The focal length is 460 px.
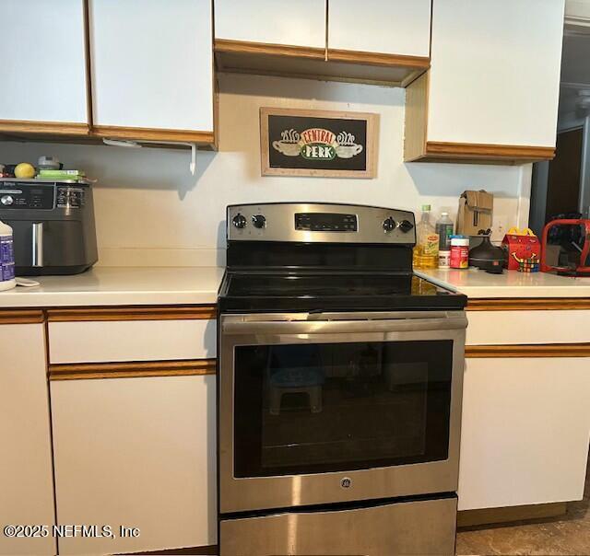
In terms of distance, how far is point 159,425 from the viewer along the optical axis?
4.35ft

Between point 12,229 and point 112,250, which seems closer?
point 12,229

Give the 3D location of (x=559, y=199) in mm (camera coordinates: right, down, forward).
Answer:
(2615, -780, 4516)

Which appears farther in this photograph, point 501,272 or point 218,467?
point 501,272

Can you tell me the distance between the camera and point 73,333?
125cm

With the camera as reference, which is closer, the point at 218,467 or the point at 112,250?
the point at 218,467

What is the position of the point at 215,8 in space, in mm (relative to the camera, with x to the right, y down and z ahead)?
(-265, -895, 1514)

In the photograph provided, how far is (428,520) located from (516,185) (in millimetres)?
1459

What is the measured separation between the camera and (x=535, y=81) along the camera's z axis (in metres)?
1.72

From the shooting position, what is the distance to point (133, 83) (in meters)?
1.49

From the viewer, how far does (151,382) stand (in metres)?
1.31

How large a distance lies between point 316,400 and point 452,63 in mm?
1307

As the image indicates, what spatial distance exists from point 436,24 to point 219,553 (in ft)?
6.23

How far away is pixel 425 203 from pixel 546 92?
602 millimetres

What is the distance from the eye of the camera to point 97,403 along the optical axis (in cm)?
129

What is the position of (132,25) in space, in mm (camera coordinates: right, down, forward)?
(-526, -818, 1475)

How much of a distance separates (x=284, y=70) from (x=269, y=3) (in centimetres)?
29

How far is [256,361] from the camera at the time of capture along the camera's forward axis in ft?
4.10

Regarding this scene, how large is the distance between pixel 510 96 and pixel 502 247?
0.58 meters

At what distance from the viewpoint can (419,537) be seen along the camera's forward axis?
4.63 feet

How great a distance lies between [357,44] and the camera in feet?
5.28
